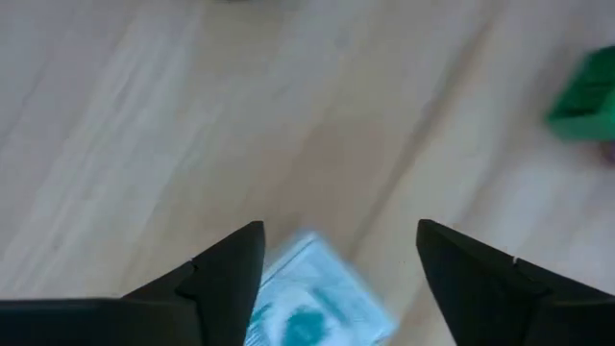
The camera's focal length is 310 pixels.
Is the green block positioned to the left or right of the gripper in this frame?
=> For the green block, it's right.
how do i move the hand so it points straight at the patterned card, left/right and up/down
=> That's 0.7 cm to the left and 5.7 cm down.
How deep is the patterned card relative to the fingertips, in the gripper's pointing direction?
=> 2.4 cm.
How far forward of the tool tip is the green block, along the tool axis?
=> About 6.3 cm.
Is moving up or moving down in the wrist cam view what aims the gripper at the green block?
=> Needs to go up.
